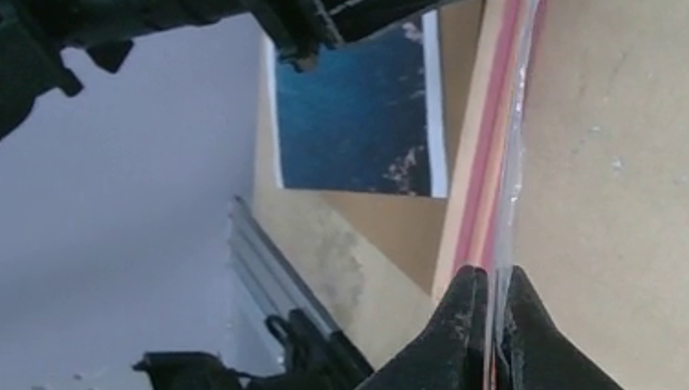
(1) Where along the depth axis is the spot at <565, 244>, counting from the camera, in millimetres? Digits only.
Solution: 371
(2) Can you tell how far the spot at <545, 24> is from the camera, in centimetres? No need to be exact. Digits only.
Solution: 37
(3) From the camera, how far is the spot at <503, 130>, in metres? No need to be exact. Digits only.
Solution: 0.40
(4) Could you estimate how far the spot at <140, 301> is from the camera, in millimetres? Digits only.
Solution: 872
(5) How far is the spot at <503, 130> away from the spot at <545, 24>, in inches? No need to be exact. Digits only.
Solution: 2
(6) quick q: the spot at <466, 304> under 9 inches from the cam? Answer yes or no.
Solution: Yes
